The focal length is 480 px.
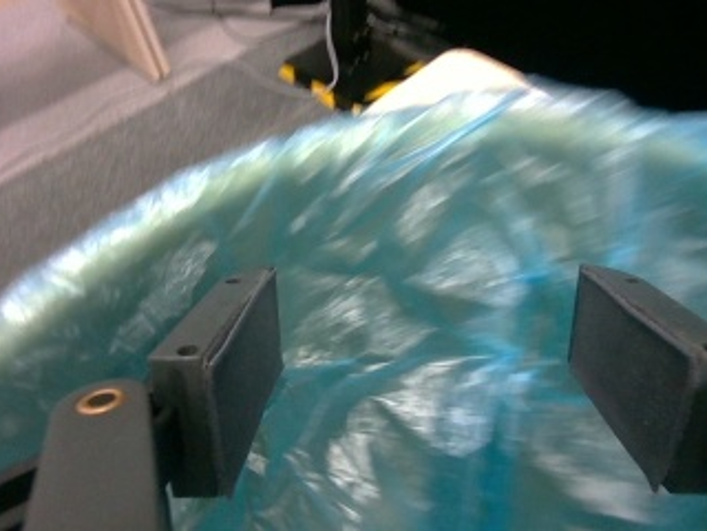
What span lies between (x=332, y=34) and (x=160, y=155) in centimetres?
60.8

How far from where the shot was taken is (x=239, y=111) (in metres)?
1.42

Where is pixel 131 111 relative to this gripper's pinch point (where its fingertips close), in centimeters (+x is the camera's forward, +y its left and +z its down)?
(132.7, 65.9, -45.3)

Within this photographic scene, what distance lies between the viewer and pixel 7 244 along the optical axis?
117.7 cm

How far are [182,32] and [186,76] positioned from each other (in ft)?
0.81

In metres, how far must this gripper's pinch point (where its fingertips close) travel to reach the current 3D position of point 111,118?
1.55

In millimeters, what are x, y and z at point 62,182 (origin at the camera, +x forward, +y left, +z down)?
(1289, 744, -213)

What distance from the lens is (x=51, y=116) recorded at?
1437 mm

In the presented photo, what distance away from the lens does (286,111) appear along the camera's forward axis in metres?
1.42

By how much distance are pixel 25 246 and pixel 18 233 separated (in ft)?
0.16

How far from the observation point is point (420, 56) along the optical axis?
1.46 meters

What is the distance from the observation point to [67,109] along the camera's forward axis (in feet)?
4.76

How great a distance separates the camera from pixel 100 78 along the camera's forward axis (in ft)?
5.03

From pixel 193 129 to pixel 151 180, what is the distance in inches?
8.12

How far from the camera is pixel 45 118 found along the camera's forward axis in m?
1.43

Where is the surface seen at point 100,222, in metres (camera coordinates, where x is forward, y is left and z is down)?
(1.209, 0.609, -0.104)

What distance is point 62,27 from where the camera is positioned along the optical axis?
5.558ft

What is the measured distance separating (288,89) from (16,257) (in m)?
0.83

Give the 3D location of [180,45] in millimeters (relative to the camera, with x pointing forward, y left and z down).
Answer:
(1616, 565, -722)

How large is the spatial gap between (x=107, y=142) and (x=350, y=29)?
0.75 m
